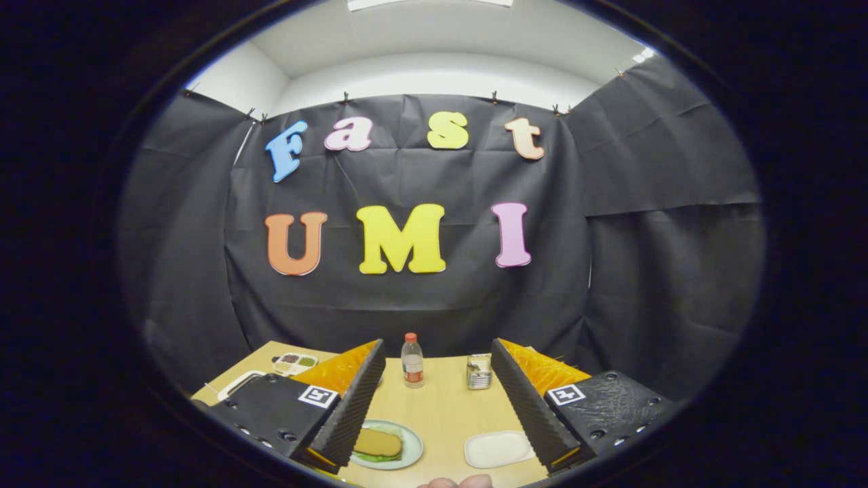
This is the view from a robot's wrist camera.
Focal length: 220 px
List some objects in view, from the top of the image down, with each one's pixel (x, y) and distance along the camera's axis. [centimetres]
- orange letter: [521, 129], 91.5 cm
- yellow letter: [447, 131], 88.8 cm
- pink letter: [352, 133], 83.7 cm
- blue letter: [281, 148], 77.0 cm
- black curtain: [466, 156], 90.5 cm
- orange letter: [278, 226], 80.0 cm
- yellow letter: [420, 234], 88.9 cm
- pink letter: [513, 253], 91.0 cm
- plastic bottle: [411, 356], 53.2 cm
- metal tin can: [479, 371], 55.3 cm

